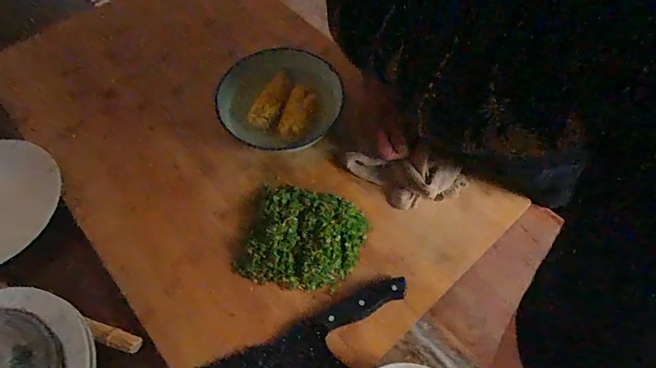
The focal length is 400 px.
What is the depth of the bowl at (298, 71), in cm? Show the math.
Opposite edges: (215, 96), (344, 96)
True size ≈ 18.3 cm
Size in pixels = 344 - 215 = 129 px
Depth = focal length * true size / size in pixels = 400 * 18.3 / 129 = 56.7 cm
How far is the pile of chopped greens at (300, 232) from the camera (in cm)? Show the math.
Opposite edges: (250, 220), (358, 260)
True size ≈ 15.1 cm
Size in pixels = sqrt((358 - 250)^2 + (260 - 220)^2) = 115 px
Depth = focal length * true size / size in pixels = 400 * 15.1 / 115 = 52.5 cm
